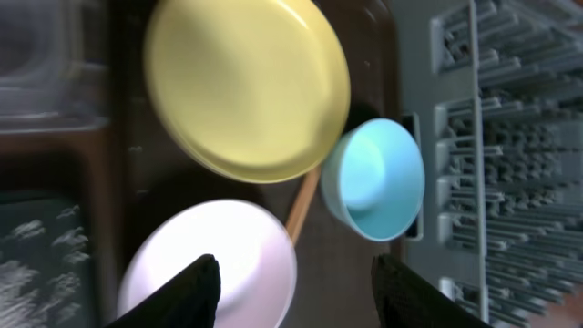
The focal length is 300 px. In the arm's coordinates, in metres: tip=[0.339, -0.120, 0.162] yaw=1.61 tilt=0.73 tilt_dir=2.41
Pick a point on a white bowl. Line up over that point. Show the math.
White bowl: pixel (228, 228)
Going straight down, the gripper lands at: (189, 217)
Gap right in the image ~ 0.036 m
Gap up in the image ~ -0.013 m
Image right, in the arm's axes = (cos(yaw), sin(yaw)) = (cos(1.61), sin(1.61)) = (-0.039, 0.999)
Image up, in the arm's axes = (-sin(yaw), cos(yaw)) = (-0.999, -0.039)
Move = gap right * image right + gap up * image up = 0.036 * (-0.039, 0.999) + (-0.013) * (-0.999, -0.039) = (0.012, 0.036) m
New position = tip + move = (0.339, -0.120) + (0.012, 0.036) = (0.351, -0.084) m
Length of the move = sqrt(0.012**2 + 0.036**2) = 0.038 m
Lined up before the move (within 0.02 m)? 0.038 >= 0.02, so no
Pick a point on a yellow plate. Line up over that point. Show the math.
Yellow plate: pixel (248, 69)
Going straight down, the gripper lands at: (189, 217)
Gap right in the image ~ 0.053 m
Gap up in the image ~ 0.127 m
Image right, in the arm's axes = (cos(yaw), sin(yaw)) = (cos(1.61), sin(1.61)) = (-0.039, 0.999)
Image up, in the arm's axes = (-sin(yaw), cos(yaw)) = (-0.999, -0.039)
Move = gap right * image right + gap up * image up = 0.053 * (-0.039, 0.999) + 0.127 * (-0.999, -0.039) = (-0.129, 0.048) m
New position = tip + move = (0.339, -0.120) + (-0.129, 0.048) = (0.210, -0.072) m
Length of the move = sqrt((-0.129)**2 + 0.048**2) = 0.138 m
Lined up before the move (within 0.02 m)? 0.138 >= 0.02, so no
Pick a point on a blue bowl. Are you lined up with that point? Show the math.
Blue bowl: pixel (373, 171)
Going straight down, the gripper lands at: (189, 217)
Gap right in the image ~ 0.209 m
Gap up in the image ~ 0.038 m
Image right, in the arm's axes = (cos(yaw), sin(yaw)) = (cos(1.61), sin(1.61)) = (-0.039, 0.999)
Image up, in the arm's axes = (-sin(yaw), cos(yaw)) = (-0.999, -0.039)
Move = gap right * image right + gap up * image up = 0.209 * (-0.039, 0.999) + 0.038 * (-0.999, -0.039) = (-0.046, 0.207) m
New position = tip + move = (0.339, -0.120) + (-0.046, 0.207) = (0.293, 0.087) m
Length of the move = sqrt((-0.046)**2 + 0.207**2) = 0.212 m
Lined up (within 0.02 m)? 0.212 >= 0.02, so no
